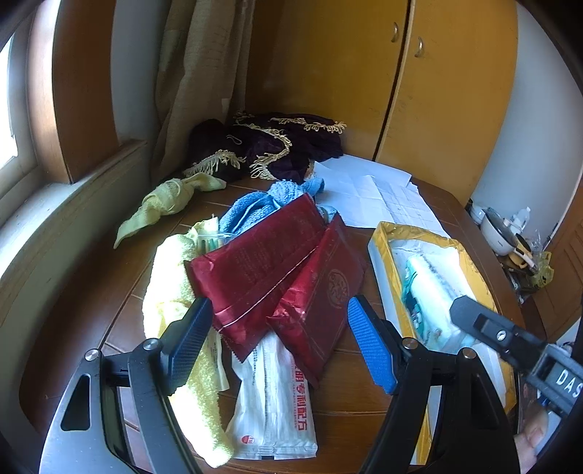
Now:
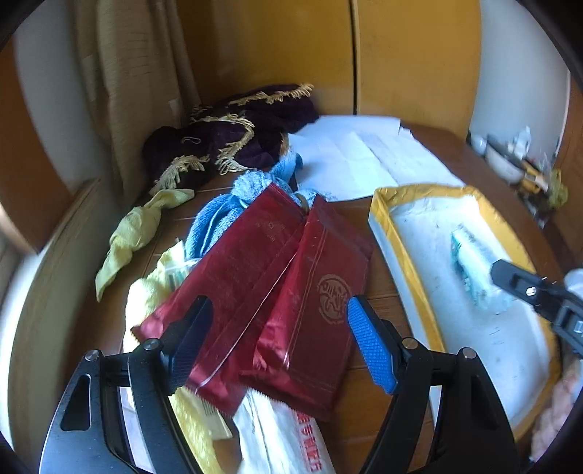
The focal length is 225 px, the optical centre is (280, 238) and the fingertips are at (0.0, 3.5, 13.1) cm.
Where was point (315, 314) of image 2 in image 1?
[323, 294]
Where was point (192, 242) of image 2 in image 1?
[228, 220]
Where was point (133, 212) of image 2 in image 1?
[173, 181]
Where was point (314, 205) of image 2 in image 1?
[334, 218]
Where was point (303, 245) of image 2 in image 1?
[324, 242]
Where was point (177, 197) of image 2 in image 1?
[211, 183]
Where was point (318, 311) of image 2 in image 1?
[326, 293]
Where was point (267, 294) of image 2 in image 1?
[292, 269]
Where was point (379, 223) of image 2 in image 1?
[377, 247]
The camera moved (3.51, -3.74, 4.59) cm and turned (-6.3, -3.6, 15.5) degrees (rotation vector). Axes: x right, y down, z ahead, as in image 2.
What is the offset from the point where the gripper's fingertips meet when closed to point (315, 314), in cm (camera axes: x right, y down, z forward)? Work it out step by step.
Same point in image 1: (323, 294)
Lens distortion: small
With the camera's turn undone = (323, 294) rotated by (6.3, 3.6, -15.5) degrees = (347, 254)
Parallax in y = 254 − 314 = -60 px
Pixels from centre = 254 − 238 = 16 px
Depth = (focal length × move down − pixels from centre × move ahead) ÷ parallax = (225 × (-3.74) − 16 × 4.59) ÷ (-60) = (-841.5 − 73.44) ÷ (-60) = -914.94 ÷ (-60) = 15.2 cm
Right of the camera ≈ 2.4 cm
Down from the camera ≈ 5.4 cm
Offset = (right, down, depth) − fingertips = (2.4, 5.4, 15.2) − (0.0, 3.5, 13.1) = (2.4, 1.9, 2.1) cm
Between the fingers? no
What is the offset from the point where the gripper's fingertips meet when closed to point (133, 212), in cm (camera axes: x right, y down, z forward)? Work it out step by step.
Same point in image 1: (173, 181)
Lens distortion: too large to triangulate
Depth by eye ≈ 24.5 cm
Right of the camera ≈ -19.1 cm
Down from the camera ≈ -3.4 cm
Offset = (right, down, depth) − fingertips = (-19.1, -3.4, 24.5) − (0.0, 3.5, 13.1) = (-19.1, -6.9, 11.4) cm
Between the fingers? no
